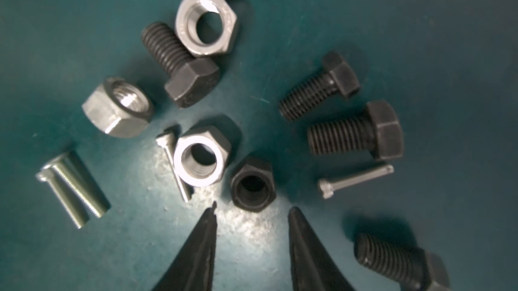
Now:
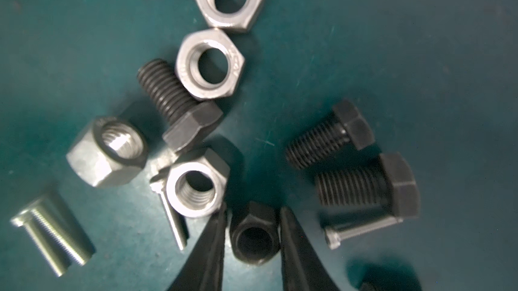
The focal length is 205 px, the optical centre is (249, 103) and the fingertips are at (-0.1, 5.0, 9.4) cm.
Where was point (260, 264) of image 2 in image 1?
[258, 210]
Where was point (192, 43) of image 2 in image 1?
[189, 3]
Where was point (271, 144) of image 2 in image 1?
[266, 101]
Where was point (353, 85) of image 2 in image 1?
[341, 42]
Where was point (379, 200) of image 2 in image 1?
[366, 145]
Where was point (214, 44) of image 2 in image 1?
[209, 4]
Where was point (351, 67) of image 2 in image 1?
[338, 24]
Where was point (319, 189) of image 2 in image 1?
[311, 139]
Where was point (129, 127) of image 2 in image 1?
[136, 88]
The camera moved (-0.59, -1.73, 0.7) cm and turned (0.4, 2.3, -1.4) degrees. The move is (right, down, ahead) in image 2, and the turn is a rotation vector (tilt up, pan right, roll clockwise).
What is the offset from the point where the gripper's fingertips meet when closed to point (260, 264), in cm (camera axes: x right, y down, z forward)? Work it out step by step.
In image 1: (258, 210)
Lens distortion: small
With the camera's turn undone = (258, 210) rotated by (-0.4, -2.3, 1.4) degrees = (247, 212)
Shift in y = 212 - 264 = -52 px
Pixels from centre = 212 - 103 = 109 px
Depth = (focal length * move down - pixels from centre * move ahead) / shift = (205 * (-1.73) - 109 * 0.7) / (-52) = (-354.65 - 76.3) / (-52) = -430.95 / (-52) = 8.3 cm
Right of the camera ~ 0.4 cm
Down from the camera ~ 6.1 cm
From the fingertips = (right, down, depth) - fingertips = (0.4, 6.1, 8.3) - (-0.1, 5.0, 9.4) = (0.5, 1.1, -1.1) cm
Between the fingers? yes
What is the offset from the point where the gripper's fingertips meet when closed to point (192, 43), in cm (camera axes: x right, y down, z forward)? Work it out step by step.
In image 1: (189, 3)
Lens distortion: small
With the camera's turn undone = (189, 3) rotated by (-0.4, -2.3, 1.4) degrees = (183, 2)
Shift in y = 2 - 43 = -41 px
Pixels from centre = 2 - 103 = -101 px
Depth = (focal length * move down - pixels from centre * move ahead) / shift = (205 * (-1.73) - (-101) * 0.7) / (-41) = (-354.65 - (-70.7)) / (-41) = -283.95 / (-41) = 6.9 cm
Right of the camera = (x - centre x) * depth / focal length = (192 - 249) * 6.9 / 205 = -1.9 cm
Down from the camera = (y - centre y) * depth / focal length = (43 - 103) * 6.9 / 205 = -2.0 cm
From the fingertips = (right, down, depth) - fingertips = (-1.9, -2.0, 6.9) - (-0.1, 5.0, 9.4) = (-1.8, -7.0, -2.5) cm
Between the fingers? no
